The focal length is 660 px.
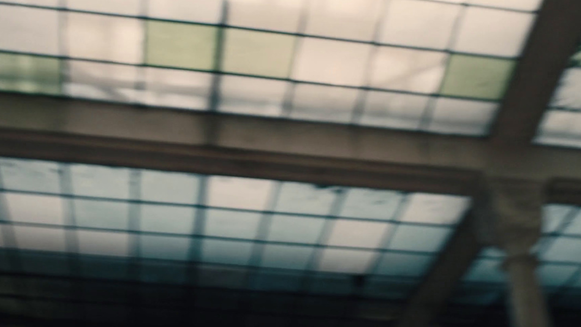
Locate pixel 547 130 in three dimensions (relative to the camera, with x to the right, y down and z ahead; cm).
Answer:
(575, -74, 1473)

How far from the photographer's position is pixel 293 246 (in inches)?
708

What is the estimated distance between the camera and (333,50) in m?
13.2

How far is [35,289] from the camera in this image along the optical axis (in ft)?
65.7

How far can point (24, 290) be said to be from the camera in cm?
2005

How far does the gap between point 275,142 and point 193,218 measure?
3878mm

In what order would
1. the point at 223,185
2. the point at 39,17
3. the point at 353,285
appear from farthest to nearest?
the point at 353,285 > the point at 223,185 > the point at 39,17

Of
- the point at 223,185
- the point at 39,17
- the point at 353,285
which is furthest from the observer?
the point at 353,285

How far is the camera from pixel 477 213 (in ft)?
49.6

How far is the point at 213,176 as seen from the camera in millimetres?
15381

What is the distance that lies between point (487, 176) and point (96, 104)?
8600 millimetres

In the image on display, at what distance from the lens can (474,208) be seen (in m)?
15.3

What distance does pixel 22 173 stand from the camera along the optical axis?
601 inches

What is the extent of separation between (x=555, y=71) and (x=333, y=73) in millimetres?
4494

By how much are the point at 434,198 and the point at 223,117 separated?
562 centimetres

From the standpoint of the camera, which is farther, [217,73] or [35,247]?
[35,247]

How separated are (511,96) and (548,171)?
6.79 ft

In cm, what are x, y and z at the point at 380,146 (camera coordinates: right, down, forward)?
(199, -37, 1460)

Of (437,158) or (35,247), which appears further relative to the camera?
(35,247)

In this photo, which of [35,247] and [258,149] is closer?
[258,149]

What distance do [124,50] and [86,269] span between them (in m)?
8.31

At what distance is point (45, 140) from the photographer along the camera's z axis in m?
13.7

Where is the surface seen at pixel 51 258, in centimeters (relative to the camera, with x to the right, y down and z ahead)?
(-668, 264, 1845)
